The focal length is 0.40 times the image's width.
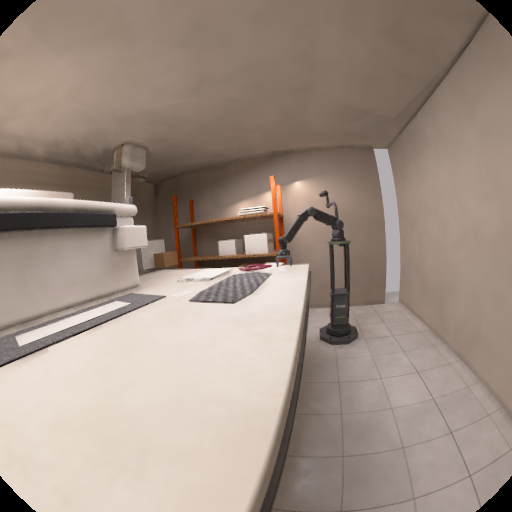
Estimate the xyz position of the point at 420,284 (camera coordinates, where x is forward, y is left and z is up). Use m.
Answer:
(1.688, -1.785, -0.309)

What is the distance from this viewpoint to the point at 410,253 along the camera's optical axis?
1.935 metres

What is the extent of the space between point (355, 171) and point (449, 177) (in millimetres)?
1354

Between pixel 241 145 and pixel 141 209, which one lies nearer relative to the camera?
pixel 241 145

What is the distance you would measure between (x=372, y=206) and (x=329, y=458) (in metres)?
2.562

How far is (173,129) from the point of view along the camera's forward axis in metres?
1.578

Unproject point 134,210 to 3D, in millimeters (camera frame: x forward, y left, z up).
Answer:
(1152, 799, 299)

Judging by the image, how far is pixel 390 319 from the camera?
1843 millimetres

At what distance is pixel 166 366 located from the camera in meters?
0.361

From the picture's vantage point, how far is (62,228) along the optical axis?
652mm

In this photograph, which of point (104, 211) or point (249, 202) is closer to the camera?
point (104, 211)

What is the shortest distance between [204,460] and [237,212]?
2.729 metres

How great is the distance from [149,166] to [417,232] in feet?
11.200

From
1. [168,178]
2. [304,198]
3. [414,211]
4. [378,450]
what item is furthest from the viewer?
[168,178]

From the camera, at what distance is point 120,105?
996 millimetres

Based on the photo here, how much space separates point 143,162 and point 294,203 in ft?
6.156

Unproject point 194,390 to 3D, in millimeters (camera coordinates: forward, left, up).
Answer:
(290, 107, -235)

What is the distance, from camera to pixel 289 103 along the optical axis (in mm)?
1363

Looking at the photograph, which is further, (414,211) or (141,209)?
(141,209)

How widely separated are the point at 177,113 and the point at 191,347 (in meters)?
1.752

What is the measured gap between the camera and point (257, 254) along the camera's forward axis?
2.216 metres

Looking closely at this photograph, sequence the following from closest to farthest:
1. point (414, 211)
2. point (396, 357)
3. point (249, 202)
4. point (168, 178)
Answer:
point (396, 357)
point (414, 211)
point (249, 202)
point (168, 178)

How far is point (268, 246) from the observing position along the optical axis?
2.244 metres
